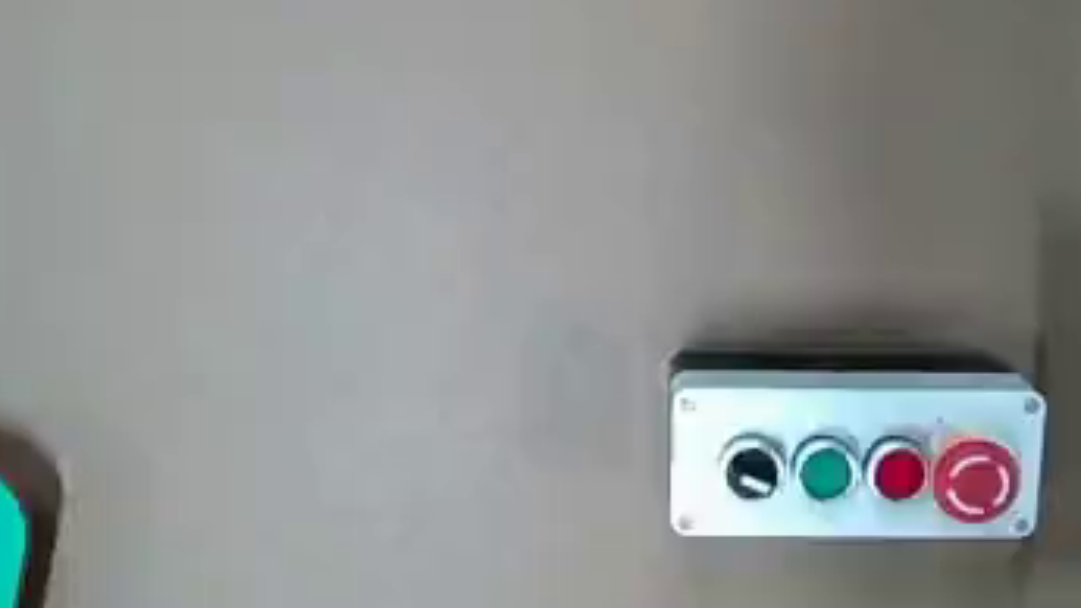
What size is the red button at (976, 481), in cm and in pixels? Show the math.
Actual span ≈ 3.8 cm
Endpoints: (935, 481), (1019, 481)
Apparent span = 1019 − 935 = 84 px
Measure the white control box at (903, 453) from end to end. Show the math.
Actual span ≈ 16.9 cm
Endpoints: (671, 452), (1041, 455)
Apparent span = √((1041 − 671)² + (455 − 452)²) = 370 px
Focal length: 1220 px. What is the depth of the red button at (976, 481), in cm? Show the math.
Distance from the camera = focal length × actual span / apparent span = 1220 × 3.8 / 84 = 55.2 cm
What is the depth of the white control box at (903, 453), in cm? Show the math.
Distance from the camera = focal length × actual span / apparent span = 1220 × 16.9 / 370 = 55.7 cm
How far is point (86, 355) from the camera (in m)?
0.62
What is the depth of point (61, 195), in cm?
60.6
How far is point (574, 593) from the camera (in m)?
0.65
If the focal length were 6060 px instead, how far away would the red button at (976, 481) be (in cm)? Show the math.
Distance from the camera = focal length × actual span / apparent span = 6060 × 3.8 / 84 = 274.1 cm
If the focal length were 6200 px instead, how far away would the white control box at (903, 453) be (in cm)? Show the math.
Distance from the camera = focal length × actual span / apparent span = 6200 × 16.9 / 370 = 283.2 cm
